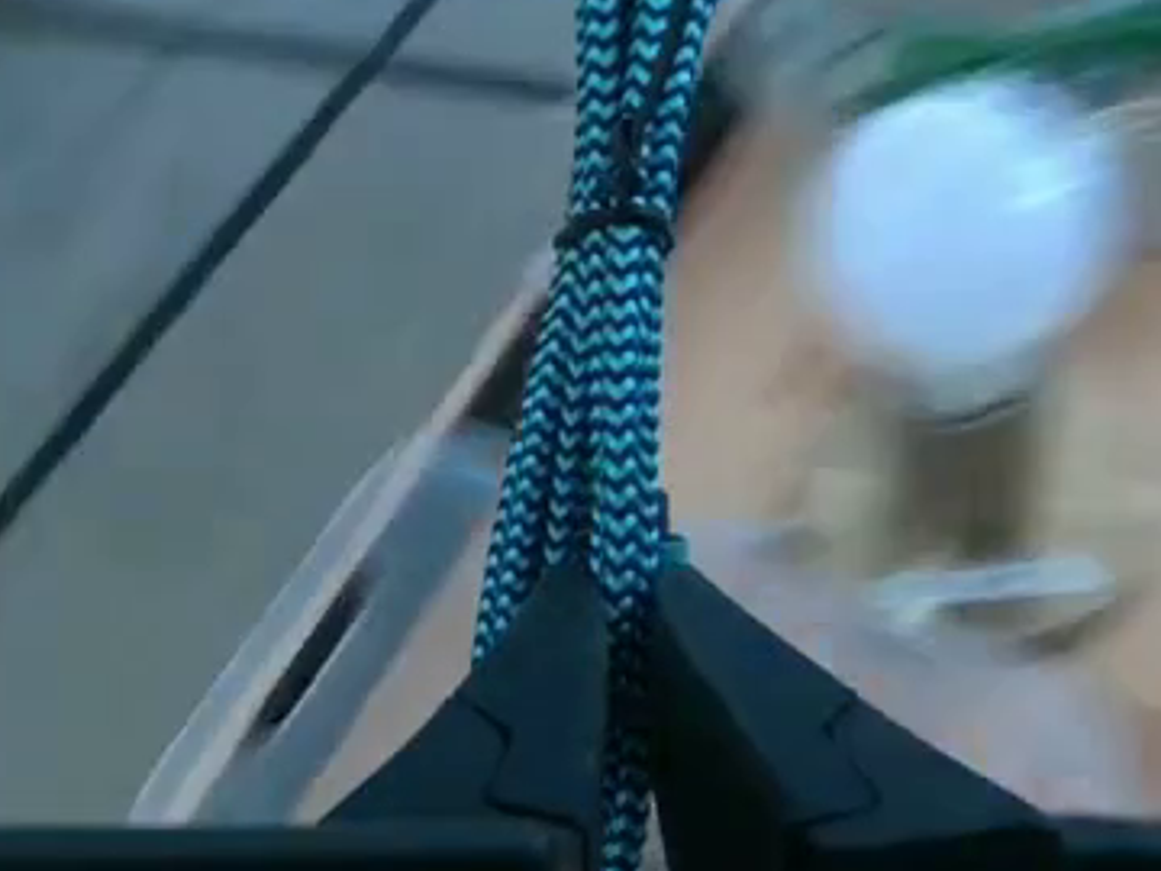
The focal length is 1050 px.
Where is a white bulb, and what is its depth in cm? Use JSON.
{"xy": [962, 250], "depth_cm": 20.1}
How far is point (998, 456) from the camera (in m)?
0.255
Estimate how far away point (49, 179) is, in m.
2.269
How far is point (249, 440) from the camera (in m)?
1.628
